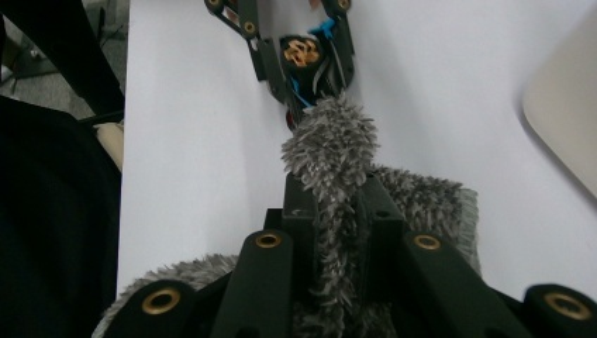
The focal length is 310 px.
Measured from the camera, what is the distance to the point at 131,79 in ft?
0.78

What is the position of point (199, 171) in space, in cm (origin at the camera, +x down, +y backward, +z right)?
(0.2, -20.3, -6.6)

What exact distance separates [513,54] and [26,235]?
391mm

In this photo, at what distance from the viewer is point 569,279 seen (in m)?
0.16

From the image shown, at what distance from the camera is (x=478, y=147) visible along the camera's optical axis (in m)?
0.20

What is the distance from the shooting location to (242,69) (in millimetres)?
234

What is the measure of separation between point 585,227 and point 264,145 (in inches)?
7.73

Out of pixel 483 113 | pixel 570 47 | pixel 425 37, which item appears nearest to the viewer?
pixel 570 47

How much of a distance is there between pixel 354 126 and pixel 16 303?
27.0 cm

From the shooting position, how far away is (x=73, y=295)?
23.4cm

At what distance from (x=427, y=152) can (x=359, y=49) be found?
9.6cm

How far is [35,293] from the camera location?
221 millimetres

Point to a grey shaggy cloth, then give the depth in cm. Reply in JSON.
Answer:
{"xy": [331, 151], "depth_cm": 9.4}

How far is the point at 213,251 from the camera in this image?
182 mm

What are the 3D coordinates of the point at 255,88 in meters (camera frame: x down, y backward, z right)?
(-0.060, -0.226, -0.032)

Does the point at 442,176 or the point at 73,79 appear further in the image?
the point at 73,79

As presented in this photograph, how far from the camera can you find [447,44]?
231 mm

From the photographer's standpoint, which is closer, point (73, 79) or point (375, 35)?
point (375, 35)
